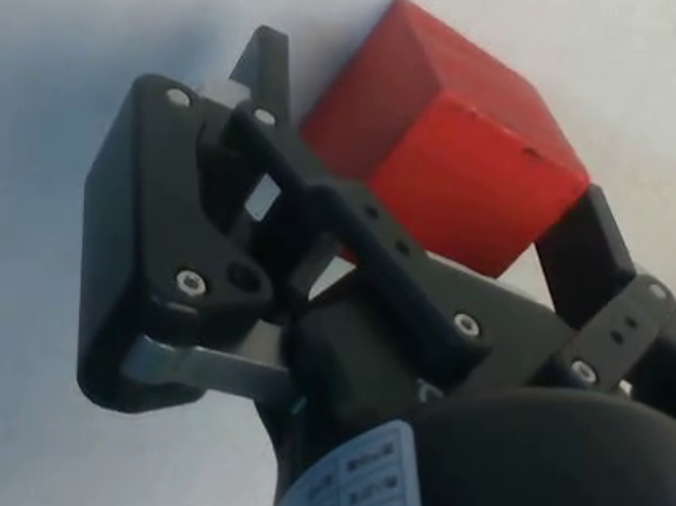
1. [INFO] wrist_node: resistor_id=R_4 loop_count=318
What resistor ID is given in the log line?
R_4
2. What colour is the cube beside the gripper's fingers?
Red
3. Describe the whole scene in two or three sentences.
A dark mechanical gripper with jointed fingers and visible screws reaches in from the bottom of the view. A red cube sits by its fingers, against a plain pale surface. Part of a light blue label with dark printing shows at the bottom edge.
4. Compute the depth of the cube located at 442,158 in camera coordinates. [mm]
225 millimetres
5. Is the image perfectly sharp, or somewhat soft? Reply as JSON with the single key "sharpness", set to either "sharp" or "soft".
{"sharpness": "soft"}
6. How far is pixel 518,10 from where the picture was taken in mm?
262 millimetres
